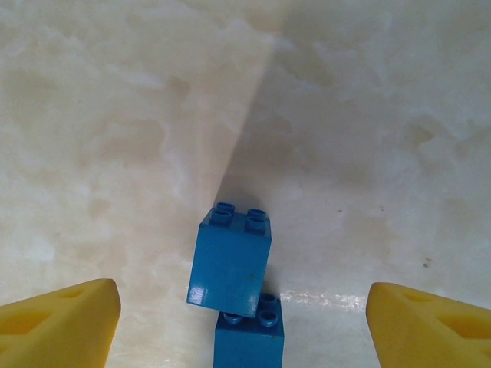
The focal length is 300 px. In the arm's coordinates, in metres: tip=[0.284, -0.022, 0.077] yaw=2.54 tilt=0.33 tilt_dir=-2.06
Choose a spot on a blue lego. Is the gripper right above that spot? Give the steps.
Blue lego: pixel (234, 239)
Going straight down, the gripper lands at: (246, 255)
Gap right in the picture ≈ -0.006 m
Gap up in the picture ≈ 0.007 m
Picture right, in the arm's axes = (cos(yaw), sin(yaw)) = (cos(2.54), sin(2.54)) = (-0.824, 0.566)
Picture up, in the arm's axes = (-sin(yaw), cos(yaw)) = (-0.566, -0.824)
Move = gap right × picture right + gap up × picture up = -0.006 × (-0.824, 0.566) + 0.007 × (-0.566, -0.824) = (0.001, -0.009) m
Goal = tip + move = (0.284, -0.022) + (0.001, -0.009) = (0.285, -0.031) m
Distance to move = √(0.001² + (-0.009)²) = 0.009 m
Lined up (within 0.02 m)? 0.009 < 0.02, so yes
